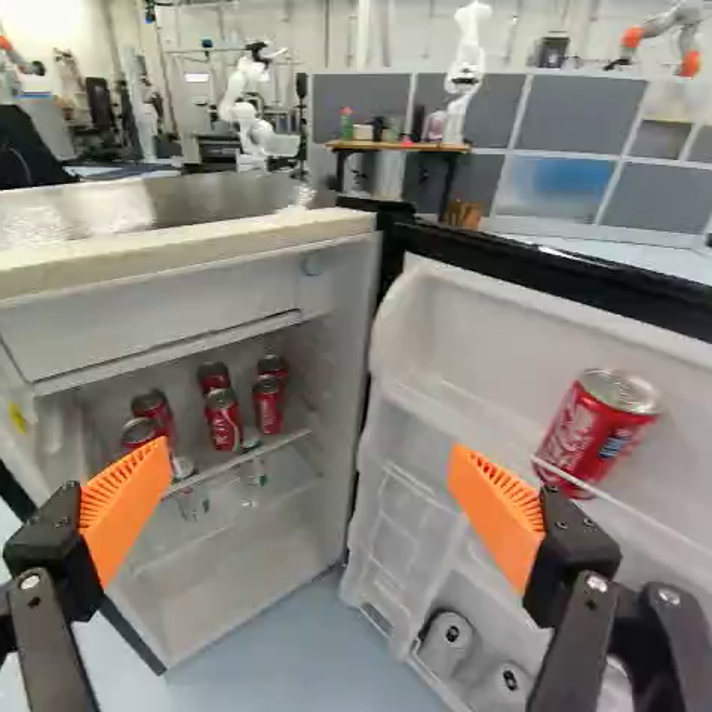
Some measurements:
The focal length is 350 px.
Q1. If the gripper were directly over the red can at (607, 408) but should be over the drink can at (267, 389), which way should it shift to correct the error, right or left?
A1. left

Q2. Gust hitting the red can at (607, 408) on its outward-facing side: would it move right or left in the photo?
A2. left

